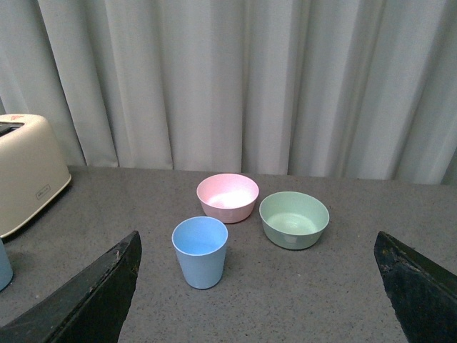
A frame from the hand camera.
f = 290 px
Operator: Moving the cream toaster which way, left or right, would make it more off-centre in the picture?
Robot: left
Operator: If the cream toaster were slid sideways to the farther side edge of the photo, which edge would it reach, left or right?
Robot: right
